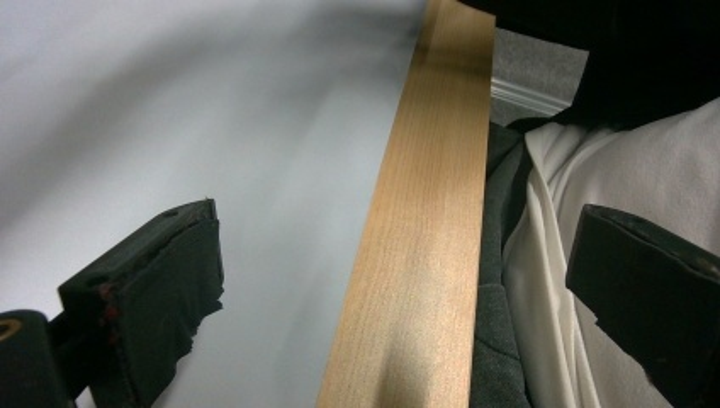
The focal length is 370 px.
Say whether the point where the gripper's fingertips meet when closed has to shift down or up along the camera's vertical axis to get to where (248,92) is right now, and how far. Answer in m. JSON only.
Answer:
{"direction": "up", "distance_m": 0.065}

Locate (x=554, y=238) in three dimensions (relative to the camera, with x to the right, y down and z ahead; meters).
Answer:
(0.111, 0.020, 0.208)

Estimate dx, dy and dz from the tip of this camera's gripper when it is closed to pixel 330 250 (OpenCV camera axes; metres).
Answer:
(-0.022, 0.013, 0.038)

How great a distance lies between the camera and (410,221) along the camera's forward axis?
18.5 centimetres

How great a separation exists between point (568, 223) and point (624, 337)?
16.0 centimetres

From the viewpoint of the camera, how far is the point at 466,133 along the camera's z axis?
227 mm

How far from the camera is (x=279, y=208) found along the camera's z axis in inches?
6.21

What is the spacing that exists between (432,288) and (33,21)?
257 mm

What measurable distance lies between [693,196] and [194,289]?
0.214m

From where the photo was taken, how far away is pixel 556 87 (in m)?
1.225

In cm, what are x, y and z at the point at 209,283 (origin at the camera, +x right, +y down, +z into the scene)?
(-3.5, 1.9, 8.6)

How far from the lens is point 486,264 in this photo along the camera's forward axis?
0.196 meters

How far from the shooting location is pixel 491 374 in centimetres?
15.9

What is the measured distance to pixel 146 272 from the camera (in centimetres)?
6.4

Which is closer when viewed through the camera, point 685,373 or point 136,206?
point 685,373

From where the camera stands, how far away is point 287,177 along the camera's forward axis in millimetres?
167

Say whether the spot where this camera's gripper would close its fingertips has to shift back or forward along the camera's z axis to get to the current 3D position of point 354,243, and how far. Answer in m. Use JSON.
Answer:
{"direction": "forward", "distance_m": 0.041}

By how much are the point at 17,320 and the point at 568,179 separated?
0.884 ft

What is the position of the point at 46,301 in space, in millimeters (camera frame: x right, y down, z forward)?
(-107, 34, 125)

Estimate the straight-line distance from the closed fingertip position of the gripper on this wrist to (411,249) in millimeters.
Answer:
68

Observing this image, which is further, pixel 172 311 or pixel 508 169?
pixel 508 169

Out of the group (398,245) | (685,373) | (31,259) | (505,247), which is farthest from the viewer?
(505,247)

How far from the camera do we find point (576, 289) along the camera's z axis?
0.089 metres

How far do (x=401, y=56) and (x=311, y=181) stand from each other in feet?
0.365

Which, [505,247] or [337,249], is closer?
[337,249]

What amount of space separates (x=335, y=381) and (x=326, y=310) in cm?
2.8

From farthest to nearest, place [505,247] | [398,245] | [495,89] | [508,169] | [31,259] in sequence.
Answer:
[495,89] > [508,169] > [505,247] > [398,245] > [31,259]
